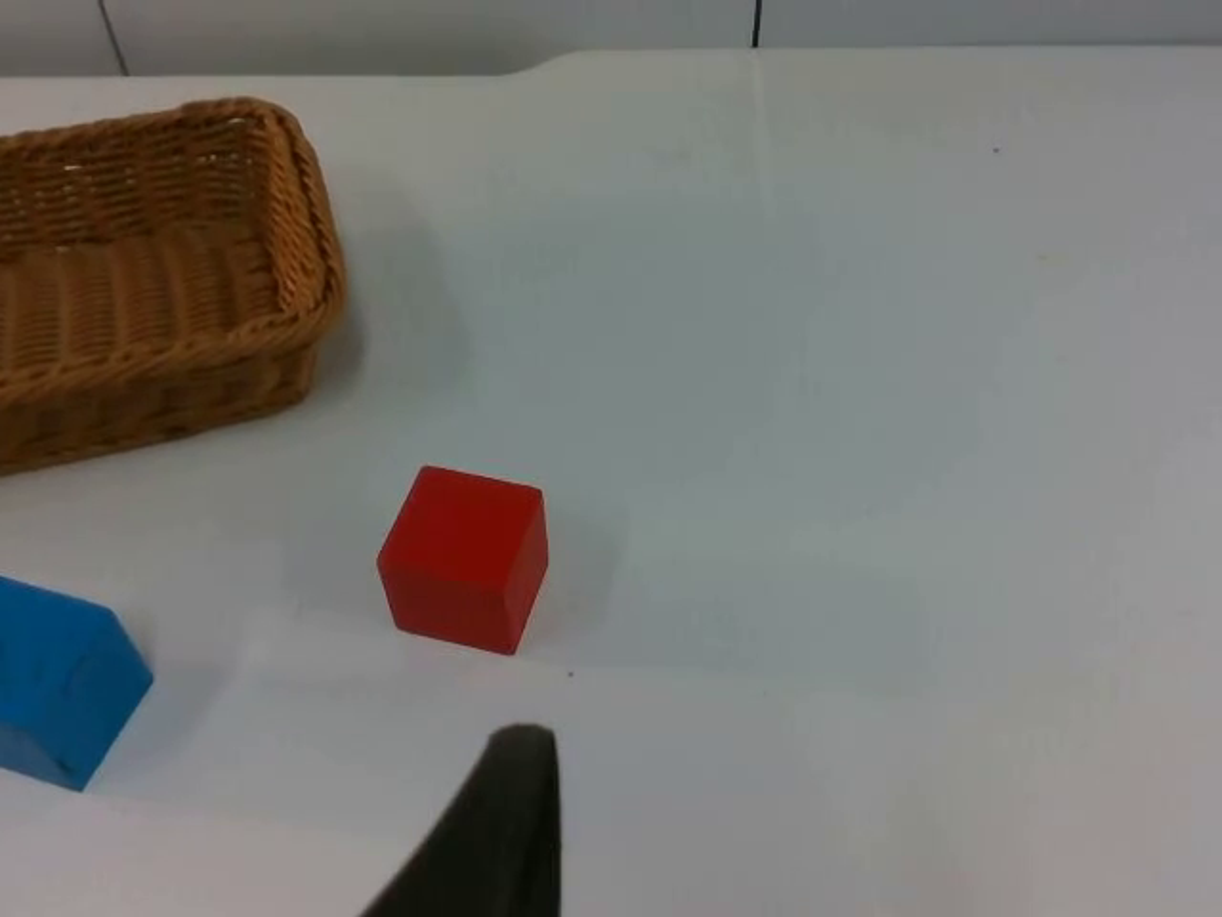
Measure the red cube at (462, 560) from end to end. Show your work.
Actual size: about 6.6 cm
Edge pixels: (443, 641), (483, 475)
Apparent size = sqrt((483 - 443)^2 + (641 - 475)^2) = 171 px
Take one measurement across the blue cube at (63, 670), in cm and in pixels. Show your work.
Actual size: about 6.3 cm
Edge pixels: (34, 776), (83, 603)
Apparent size = sqrt((83 - 34)^2 + (776 - 603)^2) = 180 px
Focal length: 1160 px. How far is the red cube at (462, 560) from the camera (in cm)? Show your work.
Distance from the camera = focal length * actual size / apparent size = 1160 * 6.6 / 171 = 44.8 cm
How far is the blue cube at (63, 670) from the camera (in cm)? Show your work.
Distance from the camera = focal length * actual size / apparent size = 1160 * 6.3 / 180 = 40.6 cm
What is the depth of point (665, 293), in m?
0.587
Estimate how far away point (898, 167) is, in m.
0.653
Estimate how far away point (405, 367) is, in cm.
55.3
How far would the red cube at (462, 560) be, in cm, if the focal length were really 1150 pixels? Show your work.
Distance from the camera = focal length * actual size / apparent size = 1150 * 6.6 / 171 = 44.4 cm
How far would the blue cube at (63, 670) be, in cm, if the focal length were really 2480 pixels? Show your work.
Distance from the camera = focal length * actual size / apparent size = 2480 * 6.3 / 180 = 86.8 cm
